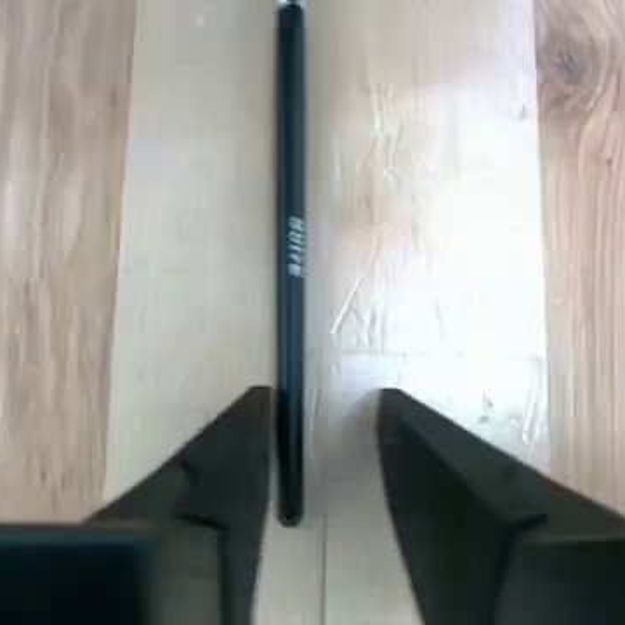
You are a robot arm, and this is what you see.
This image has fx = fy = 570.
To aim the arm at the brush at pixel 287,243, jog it zero inches to the left and one inch up.
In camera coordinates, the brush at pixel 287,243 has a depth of five inches.
